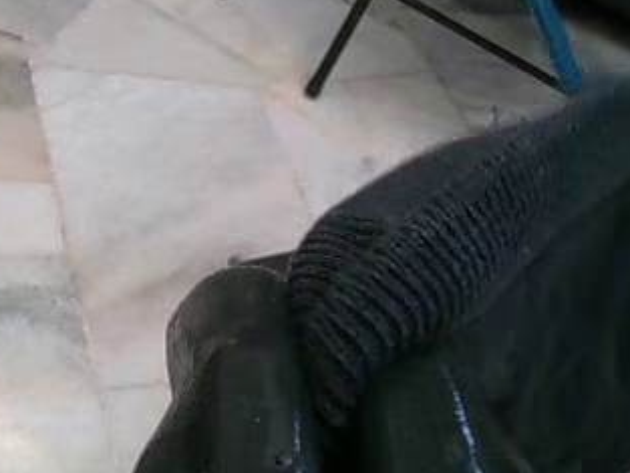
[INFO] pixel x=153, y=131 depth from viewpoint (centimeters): 116
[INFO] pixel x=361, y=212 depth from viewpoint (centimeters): 8
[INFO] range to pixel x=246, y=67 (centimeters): 129
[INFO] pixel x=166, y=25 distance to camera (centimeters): 131
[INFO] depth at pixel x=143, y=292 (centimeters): 99
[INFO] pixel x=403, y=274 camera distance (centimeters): 8
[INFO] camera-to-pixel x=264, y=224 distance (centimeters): 110
